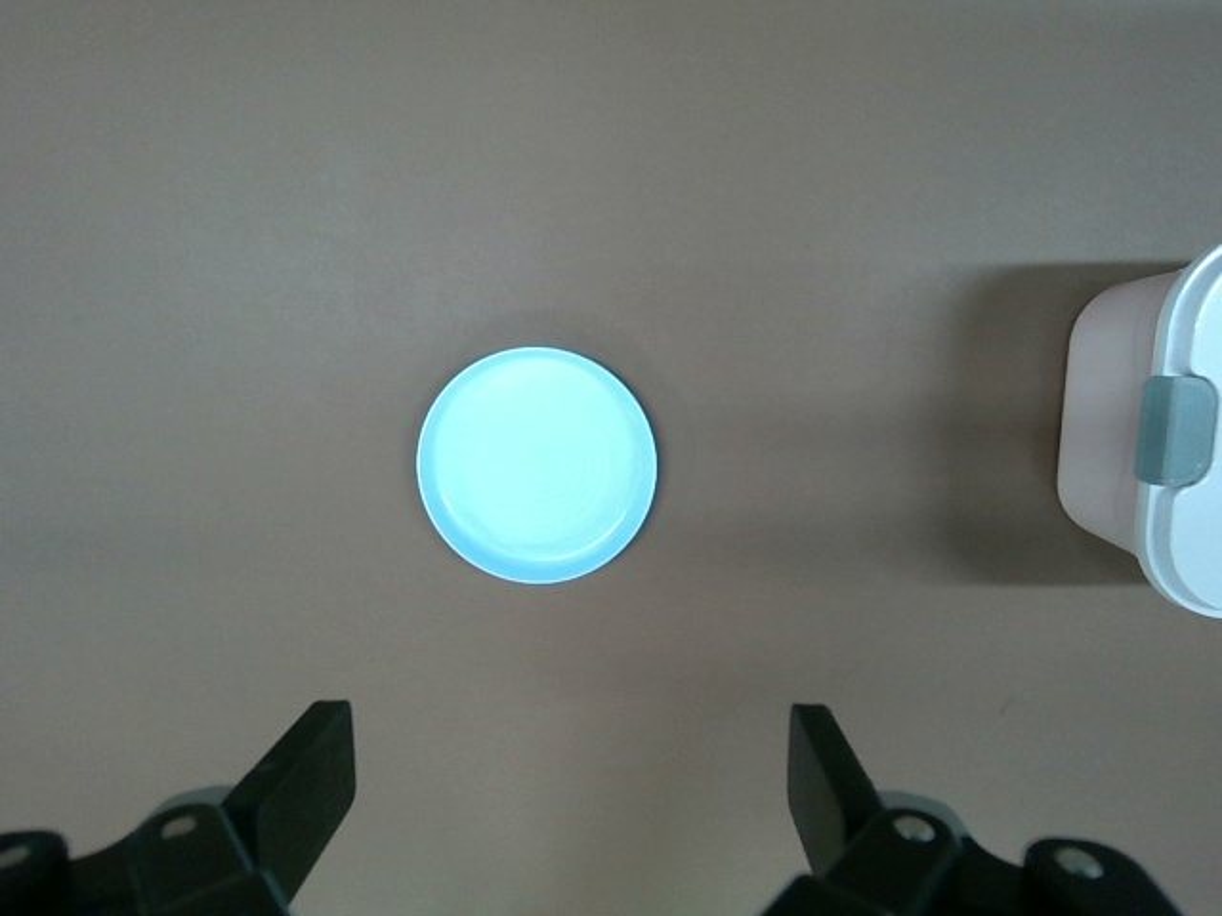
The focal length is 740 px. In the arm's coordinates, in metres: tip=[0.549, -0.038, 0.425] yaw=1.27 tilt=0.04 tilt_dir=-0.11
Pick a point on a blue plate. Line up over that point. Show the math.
Blue plate: at (537, 458)
Going straight down, the gripper lands at: (600, 475)
Gap right in the image ≈ -0.051 m
Gap up in the image ≈ 0.015 m
Image right, in the arm's axes = (cos(yaw), sin(yaw)) = (cos(1.27), sin(1.27)) = (0.296, 0.955)
Image up, in the arm's axes = (-sin(yaw), cos(yaw)) = (-0.955, 0.296)
Move = gap right × image right + gap up × image up = -0.051 × (0.296, 0.955) + 0.015 × (-0.955, 0.296) = (-0.029, -0.044) m
New position = tip + move = (0.549, -0.038) + (-0.029, -0.044) = (0.520, -0.082) m
Length of the move = √((-0.029)² + (-0.044)²) = 0.053 m
Lined up before the move (within 0.02 m)? 0.053 ≥ 0.02, so no
